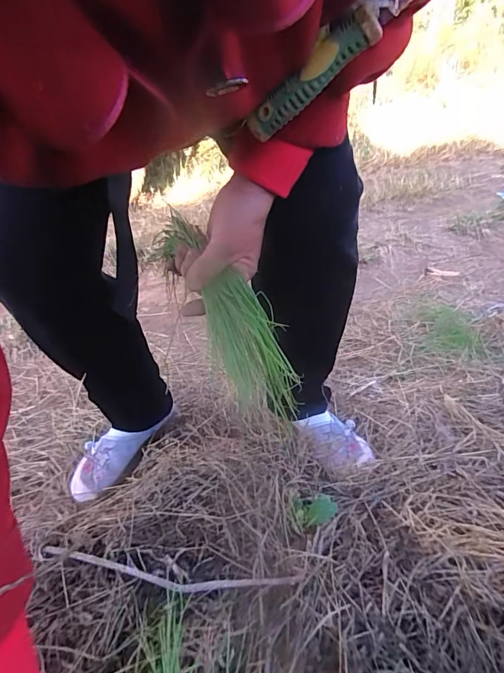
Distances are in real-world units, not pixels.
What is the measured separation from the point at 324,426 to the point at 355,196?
34.7cm

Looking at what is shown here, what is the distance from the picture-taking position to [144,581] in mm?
450

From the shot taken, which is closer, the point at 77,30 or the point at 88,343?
the point at 77,30

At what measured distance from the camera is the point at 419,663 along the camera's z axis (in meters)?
0.341

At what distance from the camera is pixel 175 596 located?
1.402 ft

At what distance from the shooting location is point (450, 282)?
1.195 meters

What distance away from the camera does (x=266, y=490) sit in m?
0.539

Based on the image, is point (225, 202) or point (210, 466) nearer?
point (225, 202)

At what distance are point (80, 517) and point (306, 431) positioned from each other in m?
0.343

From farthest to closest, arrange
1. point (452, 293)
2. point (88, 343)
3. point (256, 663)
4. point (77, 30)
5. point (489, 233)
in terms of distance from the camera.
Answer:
1. point (489, 233)
2. point (452, 293)
3. point (88, 343)
4. point (256, 663)
5. point (77, 30)

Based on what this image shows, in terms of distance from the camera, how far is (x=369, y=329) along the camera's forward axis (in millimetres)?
1003

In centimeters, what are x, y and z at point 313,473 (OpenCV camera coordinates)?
(8.5, 19.0, 57.4)

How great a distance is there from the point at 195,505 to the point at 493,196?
74.96 inches

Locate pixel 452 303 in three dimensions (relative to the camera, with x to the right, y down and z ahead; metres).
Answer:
(0.526, -0.085, 1.090)

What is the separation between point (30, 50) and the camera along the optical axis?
15.6 centimetres

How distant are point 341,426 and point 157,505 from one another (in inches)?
11.81

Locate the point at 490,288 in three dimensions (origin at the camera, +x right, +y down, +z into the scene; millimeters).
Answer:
(665, -133, 1157)

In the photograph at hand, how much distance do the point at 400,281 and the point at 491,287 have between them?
243 mm

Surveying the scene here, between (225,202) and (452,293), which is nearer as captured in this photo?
(225,202)

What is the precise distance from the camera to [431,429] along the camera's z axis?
1.971ft

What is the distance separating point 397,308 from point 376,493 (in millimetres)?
663

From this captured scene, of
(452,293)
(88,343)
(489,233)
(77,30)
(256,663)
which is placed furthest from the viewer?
(489,233)

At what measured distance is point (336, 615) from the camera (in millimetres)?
370
